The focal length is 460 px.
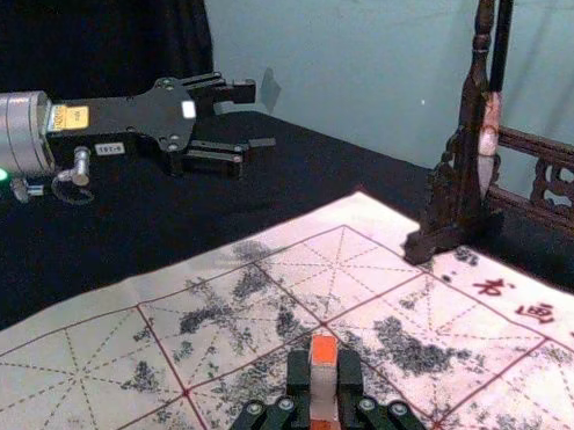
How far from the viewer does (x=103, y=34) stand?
2.721 feet

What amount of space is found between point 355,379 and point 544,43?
375 millimetres

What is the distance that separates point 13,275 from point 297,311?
0.258m

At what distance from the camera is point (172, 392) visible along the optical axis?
0.270m

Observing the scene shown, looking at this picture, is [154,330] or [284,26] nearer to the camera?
[154,330]

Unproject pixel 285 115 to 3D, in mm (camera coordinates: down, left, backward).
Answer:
(-166, 1, -762)

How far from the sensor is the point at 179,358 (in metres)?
0.294

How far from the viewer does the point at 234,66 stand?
852 millimetres

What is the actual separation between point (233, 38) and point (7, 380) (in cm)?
68.7

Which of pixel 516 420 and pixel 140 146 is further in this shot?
pixel 140 146

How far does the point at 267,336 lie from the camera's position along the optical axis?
0.305m

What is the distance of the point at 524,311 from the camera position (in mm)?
302

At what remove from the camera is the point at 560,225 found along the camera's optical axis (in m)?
0.291

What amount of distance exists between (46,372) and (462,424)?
0.251 meters

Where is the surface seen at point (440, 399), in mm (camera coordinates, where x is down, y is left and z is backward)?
(102, -84, -247)

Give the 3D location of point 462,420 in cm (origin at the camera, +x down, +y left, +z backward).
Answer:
(10.7, -9.1, -23.3)

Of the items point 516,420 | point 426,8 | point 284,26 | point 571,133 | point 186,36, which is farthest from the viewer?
point 186,36

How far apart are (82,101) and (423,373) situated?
290mm

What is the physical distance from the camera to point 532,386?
246 millimetres

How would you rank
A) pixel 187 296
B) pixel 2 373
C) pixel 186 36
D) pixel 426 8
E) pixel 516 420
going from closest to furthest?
pixel 516 420, pixel 2 373, pixel 187 296, pixel 426 8, pixel 186 36

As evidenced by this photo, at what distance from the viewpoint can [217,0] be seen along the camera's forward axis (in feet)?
2.726

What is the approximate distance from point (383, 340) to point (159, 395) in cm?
14.2

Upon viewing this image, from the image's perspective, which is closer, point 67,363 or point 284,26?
point 67,363
